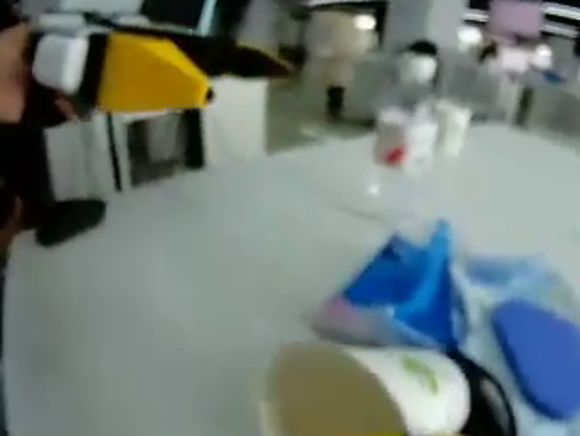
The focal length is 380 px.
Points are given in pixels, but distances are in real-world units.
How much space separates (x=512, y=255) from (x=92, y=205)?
48.8 cm

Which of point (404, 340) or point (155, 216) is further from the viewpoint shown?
point (155, 216)

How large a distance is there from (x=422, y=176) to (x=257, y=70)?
1.203 feet

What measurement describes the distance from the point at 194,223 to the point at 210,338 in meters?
0.18

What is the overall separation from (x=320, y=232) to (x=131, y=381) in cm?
23.3

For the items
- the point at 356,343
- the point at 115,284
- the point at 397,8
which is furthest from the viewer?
the point at 397,8

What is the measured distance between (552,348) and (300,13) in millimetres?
6026

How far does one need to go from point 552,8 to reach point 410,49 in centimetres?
313.6

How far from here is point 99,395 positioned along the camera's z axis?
0.21m

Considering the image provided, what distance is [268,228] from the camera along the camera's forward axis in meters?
0.40

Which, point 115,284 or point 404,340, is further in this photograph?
point 115,284

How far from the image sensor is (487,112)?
8.298 ft

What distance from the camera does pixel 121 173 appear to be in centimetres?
150.5

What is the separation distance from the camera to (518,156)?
0.68 metres

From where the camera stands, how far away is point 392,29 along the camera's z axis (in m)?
5.04

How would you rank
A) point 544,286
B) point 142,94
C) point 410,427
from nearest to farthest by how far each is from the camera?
point 410,427 → point 142,94 → point 544,286

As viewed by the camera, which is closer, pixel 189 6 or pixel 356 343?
pixel 356 343

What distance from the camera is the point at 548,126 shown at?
195.8 centimetres

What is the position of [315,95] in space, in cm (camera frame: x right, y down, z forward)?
(28.5, -176.4, 536.7)

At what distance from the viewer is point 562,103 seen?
1.82m

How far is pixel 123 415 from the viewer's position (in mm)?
198

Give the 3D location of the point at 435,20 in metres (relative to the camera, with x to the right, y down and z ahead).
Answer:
(1.824, -2.886, 4.653)

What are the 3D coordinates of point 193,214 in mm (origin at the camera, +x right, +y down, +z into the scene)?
(-114, -6, 437)
